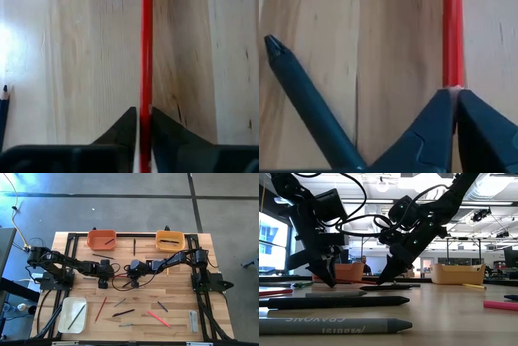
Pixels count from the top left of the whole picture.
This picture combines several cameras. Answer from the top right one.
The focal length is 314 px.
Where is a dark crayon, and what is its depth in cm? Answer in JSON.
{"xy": [310, 107], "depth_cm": 11.4}
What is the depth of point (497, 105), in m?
0.119
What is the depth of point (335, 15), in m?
0.135
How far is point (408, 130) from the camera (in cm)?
7.5
